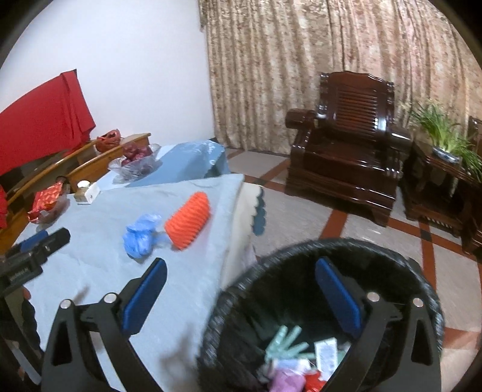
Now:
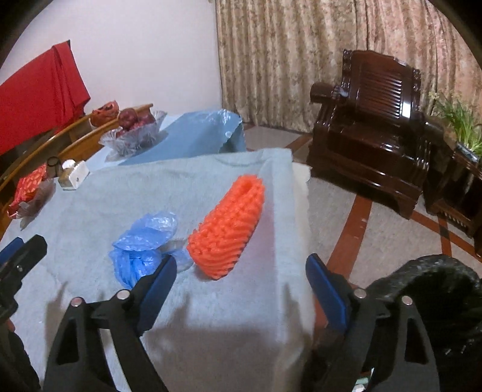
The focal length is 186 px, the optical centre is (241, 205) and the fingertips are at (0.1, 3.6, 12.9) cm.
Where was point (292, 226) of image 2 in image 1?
[225, 220]
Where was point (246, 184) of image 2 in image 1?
[196, 196]
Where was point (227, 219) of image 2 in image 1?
[184, 213]
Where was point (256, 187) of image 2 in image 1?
[201, 197]
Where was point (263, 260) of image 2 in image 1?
[205, 236]
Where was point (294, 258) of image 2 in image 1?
[223, 236]
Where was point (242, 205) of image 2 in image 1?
[192, 206]
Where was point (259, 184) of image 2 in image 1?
[203, 196]
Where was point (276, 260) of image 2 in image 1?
[209, 235]
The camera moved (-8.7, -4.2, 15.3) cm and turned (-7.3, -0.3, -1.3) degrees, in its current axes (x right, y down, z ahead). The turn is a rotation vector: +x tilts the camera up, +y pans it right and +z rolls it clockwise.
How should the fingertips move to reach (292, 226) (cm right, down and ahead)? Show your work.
Match in image 1: (225, 220)
Lens distortion: small
Corrected for the turn = (225, 220) rotated by (7.3, 0.3, 1.3) degrees = (226, 196)
Parallax in x = 226 - 292 = -66 px
Pixels from centre = 226 - 241 = -15 px
Depth = (focal length · move right - pixels from centre · move ahead) / parallax = (186 · (-8.7) - (-15) · 15.3) / (-66) = (-1618.2 - (-229.5)) / (-66) = -1388.7 / (-66) = 21.0 cm
Right of the camera ≈ 6.0 cm
Down from the camera ≈ 2.4 cm
Offset = (right, down, depth) - fingertips = (6.0, 2.4, 21.0) - (0.1, 3.6, 12.9) = (5.9, -1.2, 8.1) cm
Between the fingers? no
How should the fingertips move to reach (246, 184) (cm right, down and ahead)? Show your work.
Match in image 1: (196, 196)
Lens distortion: small
Corrected for the turn = (196, 196) rotated by (7.3, 0.3, 1.3) degrees = (197, 171)
Parallax in x = 197 - 246 = -49 px
Pixels from centre = 197 - 241 = -44 px
Depth = (focal length · move right - pixels from centre · move ahead) / parallax = (186 · (-8.7) - (-44) · 15.3) / (-49) = (-1618.2 - (-673.2)) / (-49) = -945 / (-49) = 19.3 cm
Right of the camera = (x - centre x) · depth / focal length = (246 - 241) · 19.3 / 186 = 0.5 cm
Down from the camera = (y - centre y) · depth / focal length = (184 - 205) · 19.3 / 186 = -2.2 cm
Offset = (right, down, depth) - fingertips = (0.5, -2.2, 19.3) - (0.1, 3.6, 12.9) = (0.4, -5.8, 6.4) cm
Between the fingers? no
